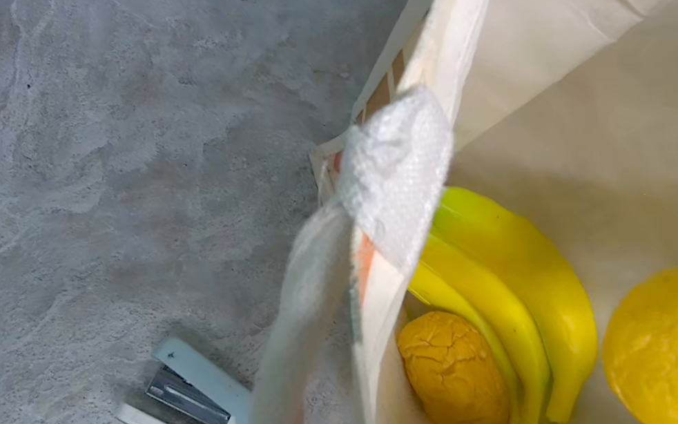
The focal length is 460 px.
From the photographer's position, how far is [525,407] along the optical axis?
303mm

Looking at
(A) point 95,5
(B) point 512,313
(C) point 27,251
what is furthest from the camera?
(A) point 95,5

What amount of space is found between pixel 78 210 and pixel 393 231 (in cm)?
31.9

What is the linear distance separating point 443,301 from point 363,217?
230 mm

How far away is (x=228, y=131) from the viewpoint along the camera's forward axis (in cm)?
39.0

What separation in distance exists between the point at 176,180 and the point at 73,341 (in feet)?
0.402

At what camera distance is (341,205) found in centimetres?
9.4

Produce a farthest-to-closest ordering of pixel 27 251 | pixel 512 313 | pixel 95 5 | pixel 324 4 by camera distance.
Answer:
pixel 324 4
pixel 95 5
pixel 27 251
pixel 512 313

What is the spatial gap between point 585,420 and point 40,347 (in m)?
0.355

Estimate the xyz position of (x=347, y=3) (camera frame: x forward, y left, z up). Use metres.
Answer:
(0.471, -0.010, 0.200)

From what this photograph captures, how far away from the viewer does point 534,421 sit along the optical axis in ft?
0.986

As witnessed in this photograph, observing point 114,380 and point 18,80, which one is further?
point 18,80

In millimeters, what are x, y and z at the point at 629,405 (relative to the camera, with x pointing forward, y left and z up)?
(160, -103, -64)

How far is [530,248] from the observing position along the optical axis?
29.5cm

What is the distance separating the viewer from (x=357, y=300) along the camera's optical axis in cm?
9.2

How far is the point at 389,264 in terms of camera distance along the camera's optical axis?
94 mm

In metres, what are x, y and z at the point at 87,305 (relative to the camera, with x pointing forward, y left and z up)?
(0.321, 0.166, -0.058)

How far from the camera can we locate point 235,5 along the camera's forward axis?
44.0cm

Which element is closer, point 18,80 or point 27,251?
point 27,251

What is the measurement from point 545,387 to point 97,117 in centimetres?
37.6

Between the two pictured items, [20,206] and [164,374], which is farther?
[20,206]

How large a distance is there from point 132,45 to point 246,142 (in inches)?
4.99

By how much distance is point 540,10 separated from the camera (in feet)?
0.509
